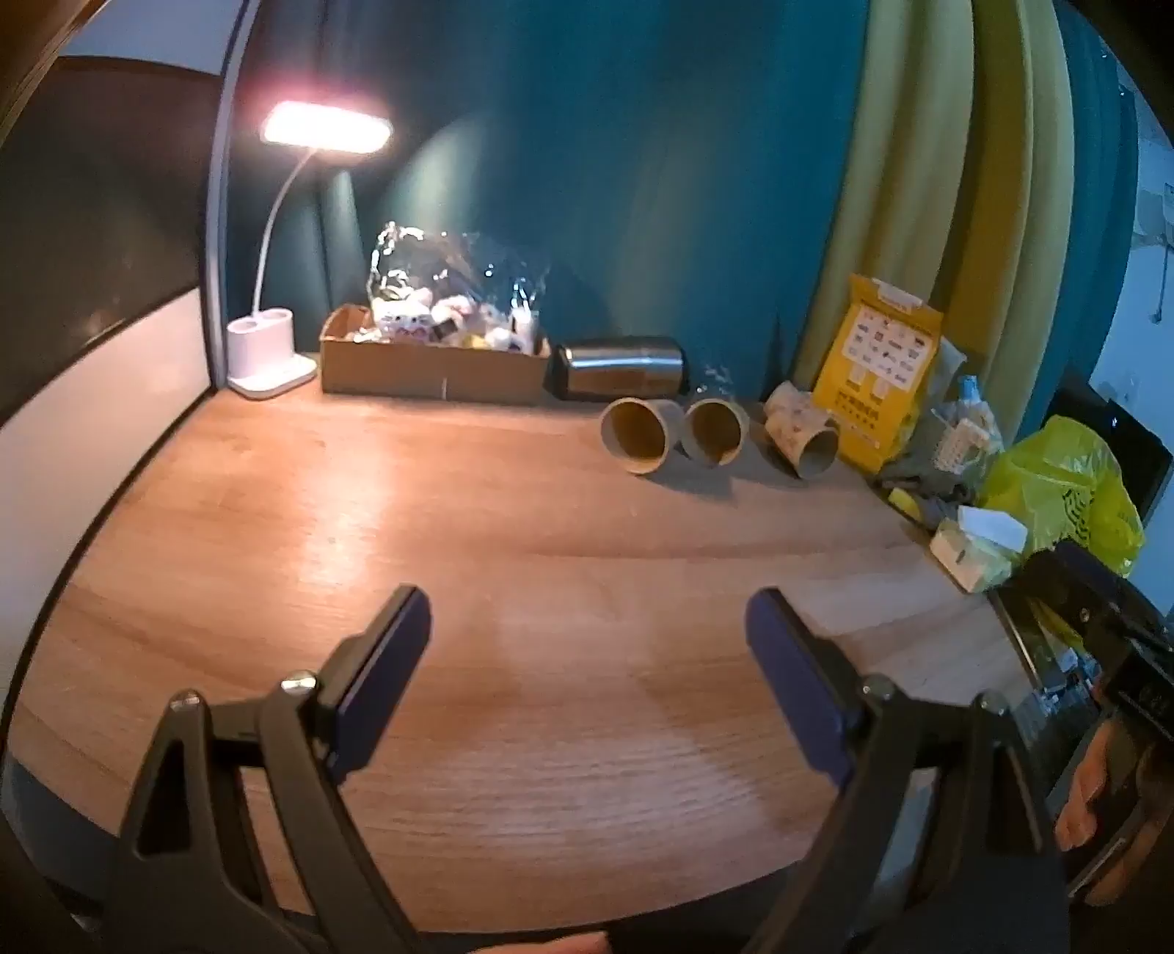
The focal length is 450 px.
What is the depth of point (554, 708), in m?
0.222
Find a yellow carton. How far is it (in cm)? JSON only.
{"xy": [878, 362], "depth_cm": 50.7}
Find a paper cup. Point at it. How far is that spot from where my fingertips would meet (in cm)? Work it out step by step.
Where the fingertips would meet: pixel (584, 596), depth ≈ 13.1 cm
Paper cup: pixel (637, 432), depth ≈ 46.1 cm
Ahead = object depth − fingertip depth = 46.1 − 13.1 = 33.0 cm
Right of the fingertips ≈ 5.5 cm
Down from the fingertips ≈ -8.3 cm
Distance = √(ahead² + right² + down²) = √(33.0² + 5.5² + (-8.3)²) = 34.5 cm
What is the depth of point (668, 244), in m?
0.536
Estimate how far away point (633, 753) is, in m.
0.207
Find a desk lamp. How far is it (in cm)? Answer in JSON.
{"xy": [263, 362], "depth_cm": 40.8}
